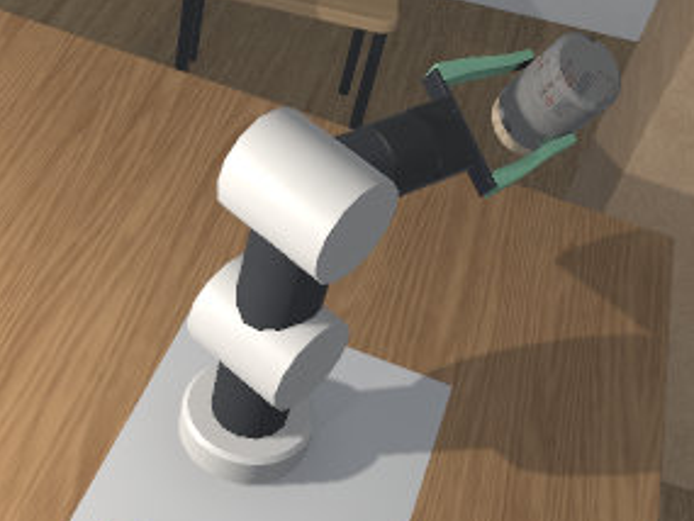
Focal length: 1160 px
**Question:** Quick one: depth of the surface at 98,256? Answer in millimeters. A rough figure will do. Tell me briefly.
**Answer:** 1097 mm from the camera.

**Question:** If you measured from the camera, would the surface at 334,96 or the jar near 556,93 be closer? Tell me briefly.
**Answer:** That would be the jar near 556,93.

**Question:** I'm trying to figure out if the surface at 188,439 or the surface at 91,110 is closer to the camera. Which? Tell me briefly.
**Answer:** That would be the surface at 188,439.

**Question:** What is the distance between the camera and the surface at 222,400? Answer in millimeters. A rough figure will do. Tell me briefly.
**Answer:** The depth is 926 mm.

